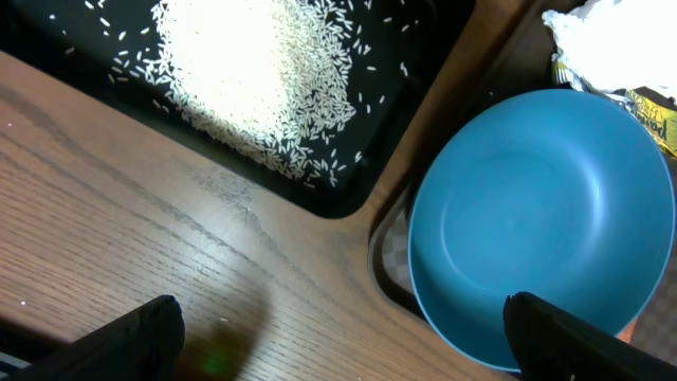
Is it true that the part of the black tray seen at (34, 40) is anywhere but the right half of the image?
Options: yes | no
yes
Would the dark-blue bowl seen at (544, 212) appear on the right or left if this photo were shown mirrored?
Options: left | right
left
